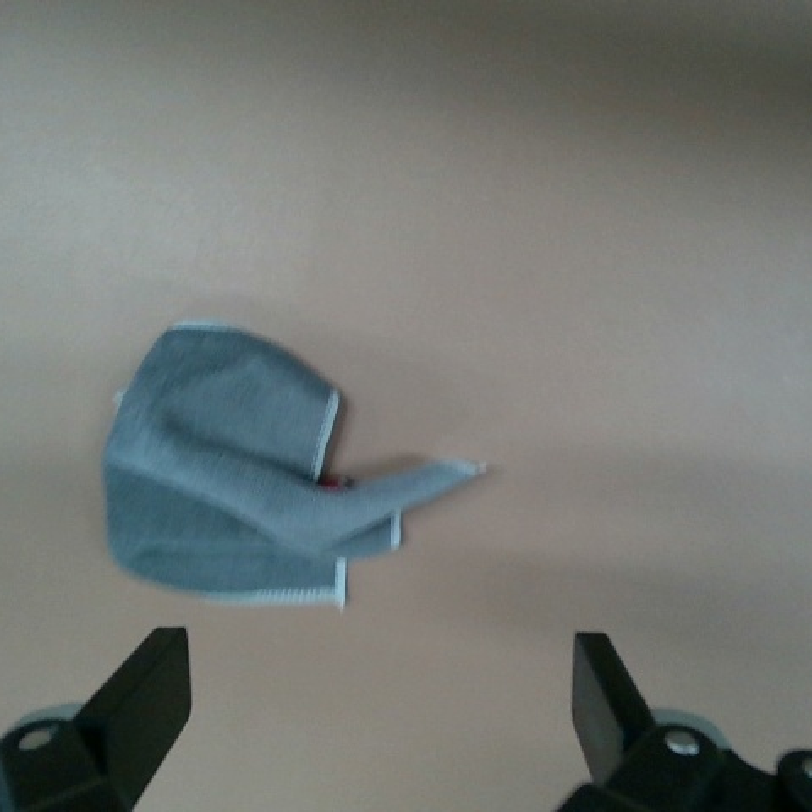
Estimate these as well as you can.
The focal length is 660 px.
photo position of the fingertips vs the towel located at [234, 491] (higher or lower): Lower.
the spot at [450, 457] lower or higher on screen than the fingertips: Higher.
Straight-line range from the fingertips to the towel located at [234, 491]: 214 mm.
